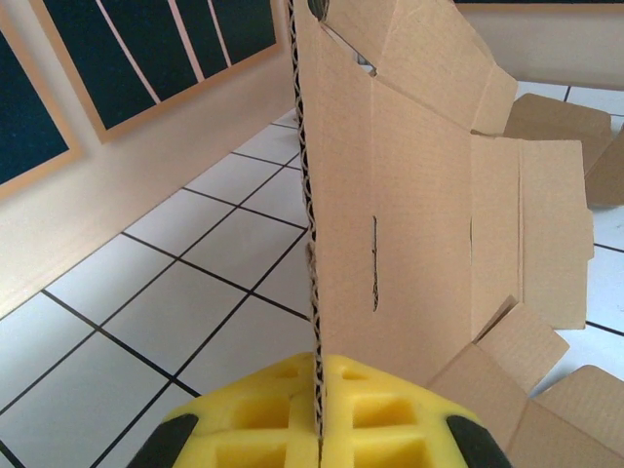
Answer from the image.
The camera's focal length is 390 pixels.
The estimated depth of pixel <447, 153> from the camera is 22.5 cm.
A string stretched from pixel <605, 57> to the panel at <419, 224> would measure 64.9 cm.
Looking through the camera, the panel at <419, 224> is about 19.5 cm away.
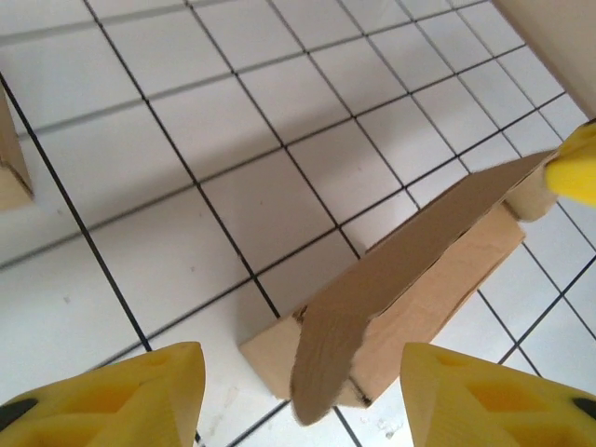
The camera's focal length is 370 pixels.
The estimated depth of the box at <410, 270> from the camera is 15.4 cm.
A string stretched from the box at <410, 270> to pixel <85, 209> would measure 26.7 cm.
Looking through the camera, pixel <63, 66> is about 33.9 cm away.
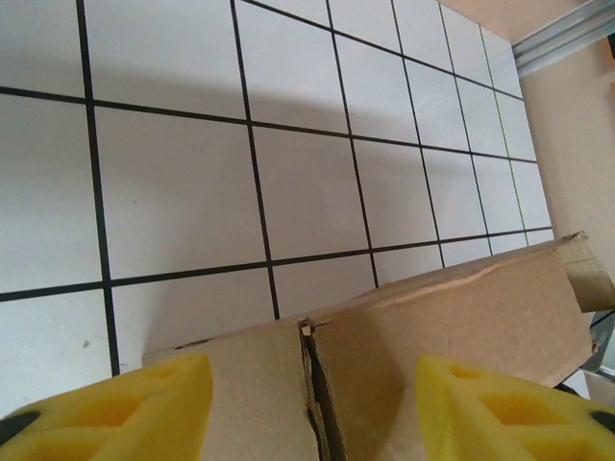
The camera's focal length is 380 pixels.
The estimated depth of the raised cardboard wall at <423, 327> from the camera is 11.6 cm.
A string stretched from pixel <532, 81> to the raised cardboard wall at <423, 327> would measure 64.7 cm.
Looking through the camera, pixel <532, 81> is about 60.3 cm away.
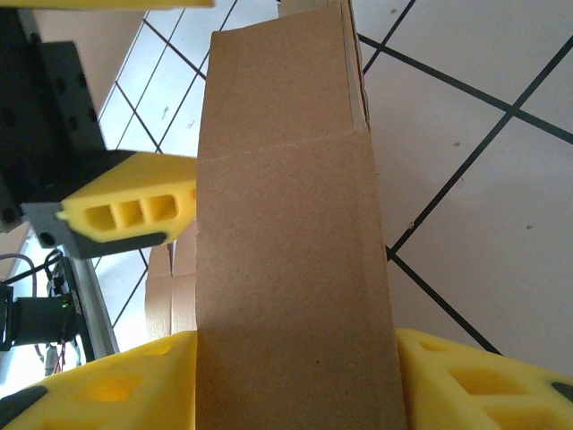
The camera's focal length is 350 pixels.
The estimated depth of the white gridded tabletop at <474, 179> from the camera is 19.0 cm.
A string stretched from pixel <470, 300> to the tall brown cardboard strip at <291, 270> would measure 13.8 cm.
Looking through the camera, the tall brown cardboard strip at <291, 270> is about 8.6 cm away.
